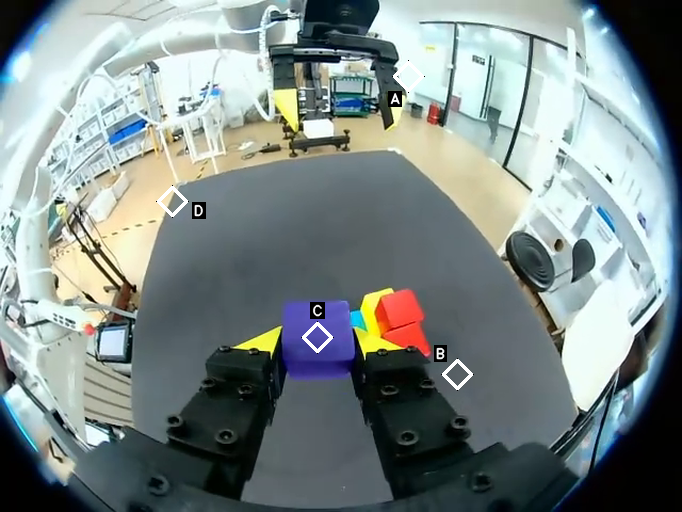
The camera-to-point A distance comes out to 11ft.
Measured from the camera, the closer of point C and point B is point C.
